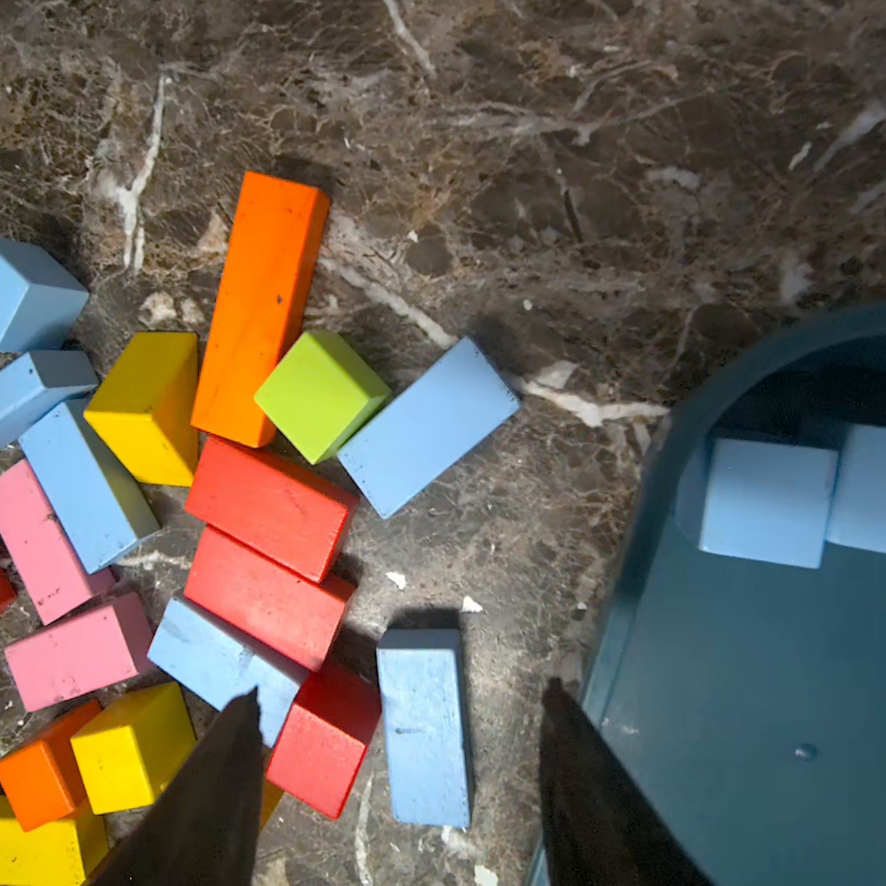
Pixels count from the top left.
is the orange block near x=280, y=216 over 1 cm wide
Reply YES or NO.
YES
Determine whether the blue block near x=451, y=408 is narrower than 1 cm. Reply YES or NO.
NO
what length is the blue block near x=451, y=408
(Unit: centimeters)
around 5.9 cm
